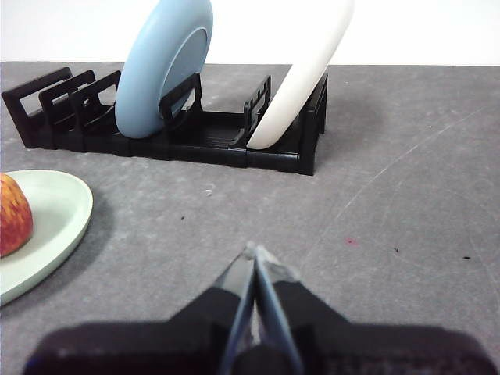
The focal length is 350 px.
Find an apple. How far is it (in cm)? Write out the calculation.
Position in the image: (12, 226)
Edge pixels: (16, 182), (16, 250)
Size in pixels = 250 − 182 = 68 px
True size ≈ 5.9 cm
Distance from the camera = focal length × true size / size in pixels = 350 × 5.9 / 68 = 30.4 cm
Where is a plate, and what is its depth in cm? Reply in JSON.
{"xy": [55, 212], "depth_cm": 36.6}
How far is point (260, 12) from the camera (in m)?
0.706
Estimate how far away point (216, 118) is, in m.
0.506
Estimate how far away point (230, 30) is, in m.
0.737
